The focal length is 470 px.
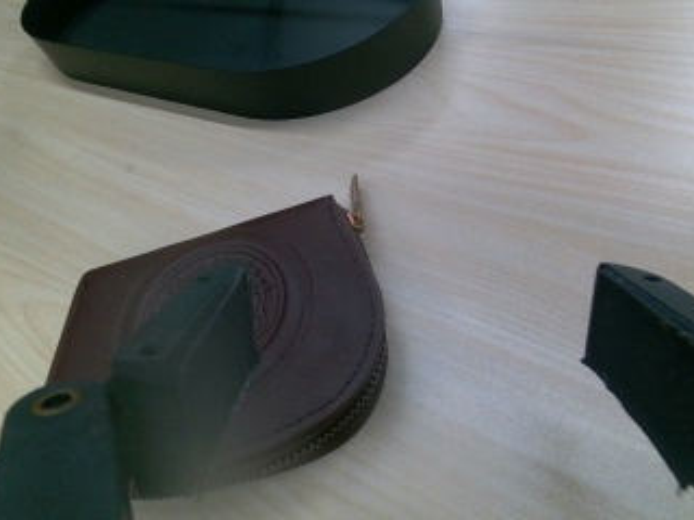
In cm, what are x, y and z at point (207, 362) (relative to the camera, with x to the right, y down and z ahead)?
(-2.2, 1.6, 7.5)

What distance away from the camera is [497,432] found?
13.8 cm

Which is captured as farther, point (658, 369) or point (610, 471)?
point (610, 471)

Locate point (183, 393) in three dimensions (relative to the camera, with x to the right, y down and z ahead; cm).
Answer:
(-2.3, 1.9, 6.7)

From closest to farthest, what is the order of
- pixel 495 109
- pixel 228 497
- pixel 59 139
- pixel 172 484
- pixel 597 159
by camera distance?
pixel 172 484
pixel 228 497
pixel 597 159
pixel 495 109
pixel 59 139

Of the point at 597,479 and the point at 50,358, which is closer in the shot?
the point at 597,479

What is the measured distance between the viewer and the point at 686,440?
69mm

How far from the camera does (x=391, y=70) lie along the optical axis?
0.772ft

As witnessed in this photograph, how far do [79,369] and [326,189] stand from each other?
11.5cm

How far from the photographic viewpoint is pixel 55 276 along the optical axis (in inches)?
8.70

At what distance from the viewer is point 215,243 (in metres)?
0.172

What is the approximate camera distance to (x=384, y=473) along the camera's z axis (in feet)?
0.460

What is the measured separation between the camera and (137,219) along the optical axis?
0.752 ft

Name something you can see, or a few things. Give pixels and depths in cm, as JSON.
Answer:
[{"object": "brown leather zip pouch", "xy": [300, 315], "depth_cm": 14.8}]

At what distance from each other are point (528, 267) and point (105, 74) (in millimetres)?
273

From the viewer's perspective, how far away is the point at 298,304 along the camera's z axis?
0.150 m

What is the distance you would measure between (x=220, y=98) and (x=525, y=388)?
205mm

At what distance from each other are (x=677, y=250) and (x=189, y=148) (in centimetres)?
22.4
